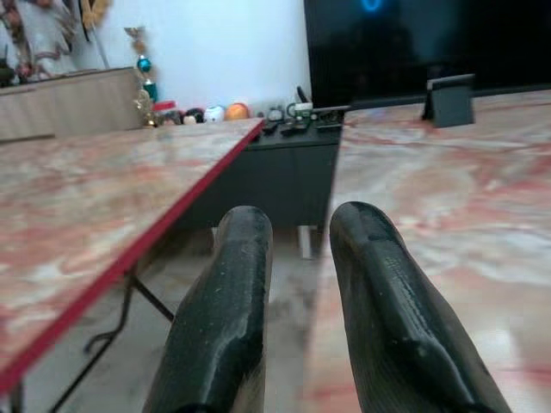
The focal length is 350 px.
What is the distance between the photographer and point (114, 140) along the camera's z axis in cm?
88.2

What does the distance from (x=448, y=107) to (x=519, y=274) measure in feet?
1.429

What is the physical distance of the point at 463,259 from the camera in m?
0.282

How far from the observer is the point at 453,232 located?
1.049ft

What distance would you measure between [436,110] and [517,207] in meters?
0.318

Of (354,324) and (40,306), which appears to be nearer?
(354,324)

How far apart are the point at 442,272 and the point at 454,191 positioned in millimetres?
166

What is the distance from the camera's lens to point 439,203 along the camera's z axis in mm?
378

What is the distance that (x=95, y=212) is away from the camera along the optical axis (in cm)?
46.9

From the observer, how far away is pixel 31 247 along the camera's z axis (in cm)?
39.3

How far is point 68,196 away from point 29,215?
0.065 metres

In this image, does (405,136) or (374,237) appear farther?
(405,136)

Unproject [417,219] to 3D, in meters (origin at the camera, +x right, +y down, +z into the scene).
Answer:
(0.140, 0.014, 0.350)

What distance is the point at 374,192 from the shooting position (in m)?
0.427

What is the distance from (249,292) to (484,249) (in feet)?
0.947

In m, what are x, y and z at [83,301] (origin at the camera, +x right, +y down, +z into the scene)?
(-0.170, 0.084, 0.306)

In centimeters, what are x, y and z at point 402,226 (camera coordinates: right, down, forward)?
(12.2, 2.0, 34.1)

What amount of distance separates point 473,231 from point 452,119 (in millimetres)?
367

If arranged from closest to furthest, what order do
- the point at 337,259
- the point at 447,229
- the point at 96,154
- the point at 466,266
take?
the point at 337,259 → the point at 466,266 → the point at 447,229 → the point at 96,154

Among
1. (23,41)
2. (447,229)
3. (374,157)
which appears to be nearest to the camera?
(447,229)

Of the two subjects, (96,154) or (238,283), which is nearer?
(238,283)

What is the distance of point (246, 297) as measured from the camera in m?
0.063

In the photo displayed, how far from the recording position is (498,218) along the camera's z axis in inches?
13.10
